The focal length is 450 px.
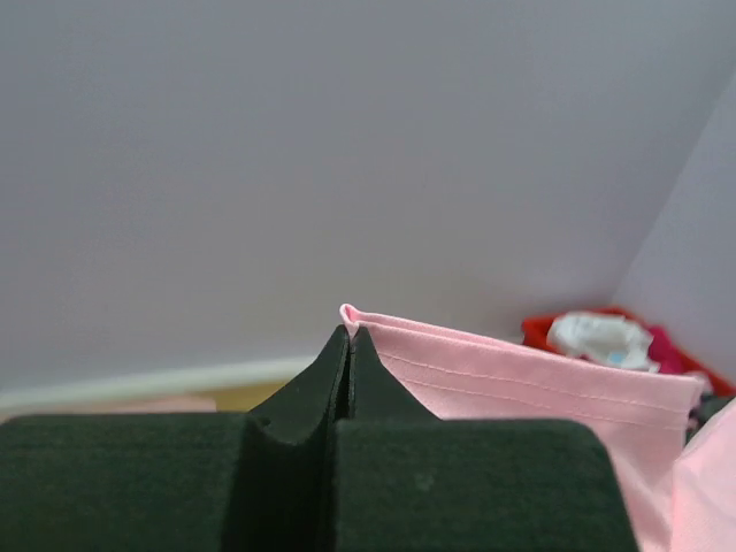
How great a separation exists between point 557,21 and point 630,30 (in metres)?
0.134

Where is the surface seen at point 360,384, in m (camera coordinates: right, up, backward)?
(-0.002, -0.022, -0.095)

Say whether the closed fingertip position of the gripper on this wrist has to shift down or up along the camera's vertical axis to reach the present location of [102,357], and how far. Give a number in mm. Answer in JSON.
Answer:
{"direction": "down", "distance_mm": 89}

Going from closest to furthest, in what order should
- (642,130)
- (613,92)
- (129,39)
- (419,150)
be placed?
1. (129,39)
2. (419,150)
3. (613,92)
4. (642,130)

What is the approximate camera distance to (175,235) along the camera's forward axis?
575 mm

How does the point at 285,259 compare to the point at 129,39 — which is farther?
the point at 285,259

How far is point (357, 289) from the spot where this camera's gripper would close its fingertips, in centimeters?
58.1

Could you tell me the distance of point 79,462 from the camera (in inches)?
1.25

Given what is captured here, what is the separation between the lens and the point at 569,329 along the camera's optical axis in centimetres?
77.9

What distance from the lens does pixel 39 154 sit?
0.472 metres

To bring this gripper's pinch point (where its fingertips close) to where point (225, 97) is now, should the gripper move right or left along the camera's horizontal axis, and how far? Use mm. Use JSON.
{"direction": "left", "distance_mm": 157}

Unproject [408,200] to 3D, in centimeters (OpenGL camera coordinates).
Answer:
(5.6, 12.0, -66.9)

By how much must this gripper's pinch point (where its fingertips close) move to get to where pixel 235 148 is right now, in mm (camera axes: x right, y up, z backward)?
(-157, 178, -390)

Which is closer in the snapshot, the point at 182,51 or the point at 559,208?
the point at 182,51

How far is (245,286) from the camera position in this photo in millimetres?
656

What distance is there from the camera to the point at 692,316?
851 millimetres

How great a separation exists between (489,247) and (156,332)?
0.548 metres

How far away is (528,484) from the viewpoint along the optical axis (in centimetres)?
3.1

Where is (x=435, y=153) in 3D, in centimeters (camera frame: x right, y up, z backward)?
(9.1, 18.2, -63.9)

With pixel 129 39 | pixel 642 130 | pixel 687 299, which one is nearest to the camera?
pixel 129 39

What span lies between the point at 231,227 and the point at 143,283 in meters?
0.141

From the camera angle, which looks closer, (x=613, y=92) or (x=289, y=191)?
(x=289, y=191)

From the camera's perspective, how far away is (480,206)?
0.721 metres

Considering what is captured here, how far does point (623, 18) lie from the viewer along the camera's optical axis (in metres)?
0.624

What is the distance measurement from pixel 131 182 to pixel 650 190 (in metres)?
0.871

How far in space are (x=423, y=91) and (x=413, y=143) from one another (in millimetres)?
68

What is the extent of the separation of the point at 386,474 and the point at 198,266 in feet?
2.054
